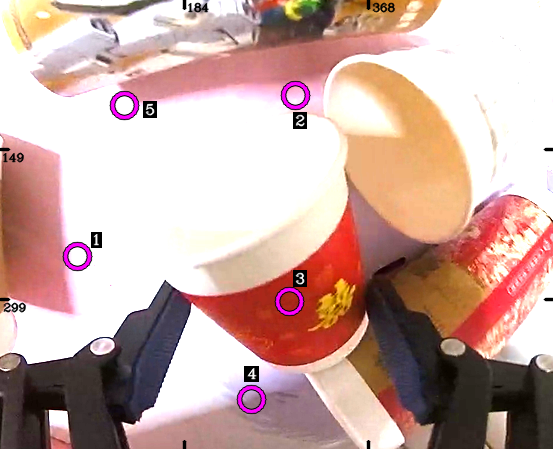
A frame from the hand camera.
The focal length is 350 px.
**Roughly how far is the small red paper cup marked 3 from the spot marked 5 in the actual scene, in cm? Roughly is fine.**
Roughly 10 centimetres

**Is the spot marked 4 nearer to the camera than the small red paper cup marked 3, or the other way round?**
The small red paper cup marked 3

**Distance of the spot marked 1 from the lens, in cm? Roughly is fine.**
Roughly 15 centimetres

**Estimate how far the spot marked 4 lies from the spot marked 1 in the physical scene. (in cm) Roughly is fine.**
Roughly 15 centimetres

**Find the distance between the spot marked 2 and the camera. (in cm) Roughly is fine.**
Roughly 14 centimetres

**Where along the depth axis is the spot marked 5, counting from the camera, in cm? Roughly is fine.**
Roughly 13 centimetres

